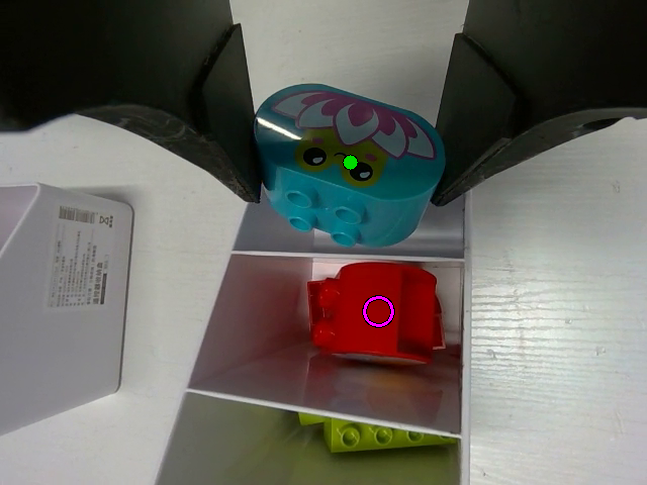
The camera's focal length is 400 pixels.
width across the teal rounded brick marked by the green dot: 5.4 centimeters.
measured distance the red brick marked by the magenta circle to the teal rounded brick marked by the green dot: 5.3 centimeters.
